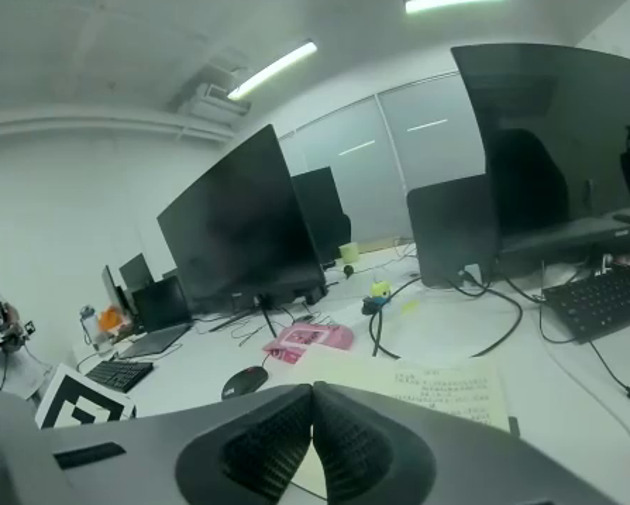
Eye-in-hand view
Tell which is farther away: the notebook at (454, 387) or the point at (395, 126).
point at (395, 126)
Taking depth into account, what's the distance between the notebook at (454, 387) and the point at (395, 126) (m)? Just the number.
3.18
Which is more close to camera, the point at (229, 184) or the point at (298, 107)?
point at (229, 184)
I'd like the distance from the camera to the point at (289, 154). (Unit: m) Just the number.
3.22
